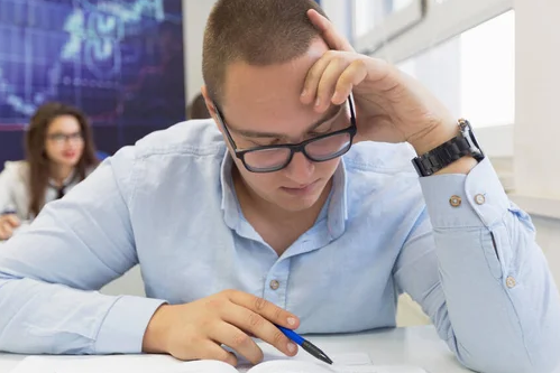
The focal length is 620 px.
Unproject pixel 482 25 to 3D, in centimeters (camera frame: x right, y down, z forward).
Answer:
(58, -46, 180)

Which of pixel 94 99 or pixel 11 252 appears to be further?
pixel 94 99

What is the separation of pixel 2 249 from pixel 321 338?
0.54 meters

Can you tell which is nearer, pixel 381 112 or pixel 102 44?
pixel 381 112

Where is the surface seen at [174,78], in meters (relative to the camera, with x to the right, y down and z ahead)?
(-0.80, -0.82, 4.70)

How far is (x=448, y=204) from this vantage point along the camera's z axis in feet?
2.77

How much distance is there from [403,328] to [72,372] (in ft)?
1.73

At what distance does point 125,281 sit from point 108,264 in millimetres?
1089

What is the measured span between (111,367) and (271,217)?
36 cm

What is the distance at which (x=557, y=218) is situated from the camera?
1.20 meters

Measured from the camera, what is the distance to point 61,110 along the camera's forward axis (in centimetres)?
343

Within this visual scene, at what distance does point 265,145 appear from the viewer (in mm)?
878

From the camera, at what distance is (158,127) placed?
469 centimetres

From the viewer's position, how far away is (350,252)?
39.6 inches

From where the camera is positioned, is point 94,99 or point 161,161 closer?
point 161,161

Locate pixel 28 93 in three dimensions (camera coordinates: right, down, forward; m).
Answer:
(-1.83, -0.68, 4.47)

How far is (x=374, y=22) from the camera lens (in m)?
2.68

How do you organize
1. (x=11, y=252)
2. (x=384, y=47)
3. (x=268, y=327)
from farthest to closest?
(x=384, y=47), (x=11, y=252), (x=268, y=327)

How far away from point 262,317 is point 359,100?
364 mm

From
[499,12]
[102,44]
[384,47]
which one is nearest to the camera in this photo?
[499,12]

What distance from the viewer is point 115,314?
2.97 feet

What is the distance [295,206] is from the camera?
0.94 m

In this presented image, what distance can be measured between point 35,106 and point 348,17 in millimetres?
2593
